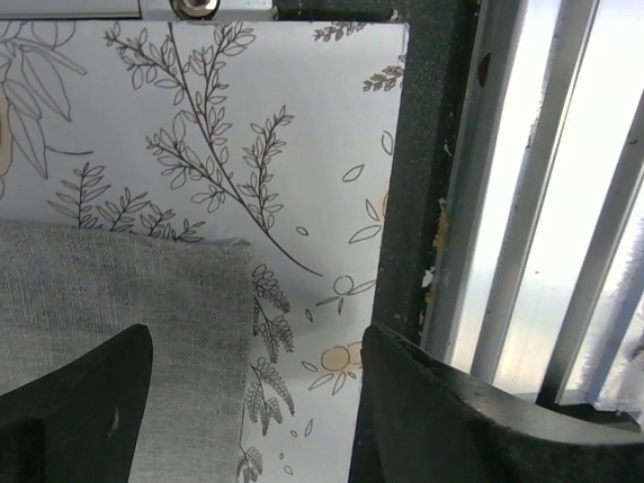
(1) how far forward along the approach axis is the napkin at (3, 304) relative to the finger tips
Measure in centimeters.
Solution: 0.6cm.
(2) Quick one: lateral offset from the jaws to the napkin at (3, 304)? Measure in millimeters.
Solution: 77mm left.
